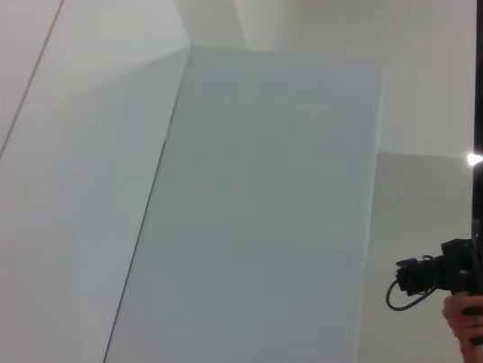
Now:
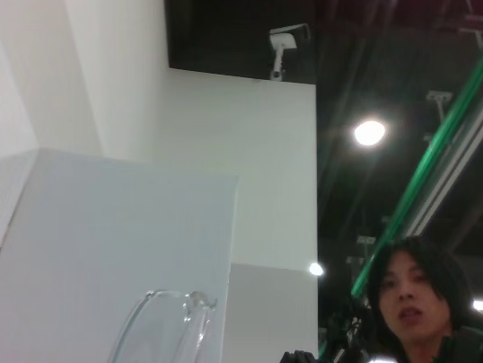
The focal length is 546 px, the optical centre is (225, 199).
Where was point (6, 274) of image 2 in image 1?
[172, 163]
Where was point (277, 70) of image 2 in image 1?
out of view
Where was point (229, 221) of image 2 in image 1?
[376, 107]
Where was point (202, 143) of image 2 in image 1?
[346, 27]
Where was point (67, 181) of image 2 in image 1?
[218, 76]
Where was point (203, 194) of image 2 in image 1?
[349, 81]
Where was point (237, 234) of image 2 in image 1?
[384, 122]
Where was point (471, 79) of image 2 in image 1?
out of view
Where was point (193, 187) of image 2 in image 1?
[339, 74]
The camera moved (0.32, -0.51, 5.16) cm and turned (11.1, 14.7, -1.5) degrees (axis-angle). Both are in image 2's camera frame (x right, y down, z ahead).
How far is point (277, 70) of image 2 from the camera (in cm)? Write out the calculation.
Match in image 1: out of view, so can't triangulate
Depth ≈ 294.1 cm
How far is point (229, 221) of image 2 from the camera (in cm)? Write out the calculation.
Match in image 1: (376, 107)
Lens distortion: small
Without the rotation = (376, 107) rotated by (-11.1, -14.7, 1.5) degrees = (232, 218)
Shift in x = 232 - 229 = 3 px, too small to triangulate
Depth ≈ 102.6 cm
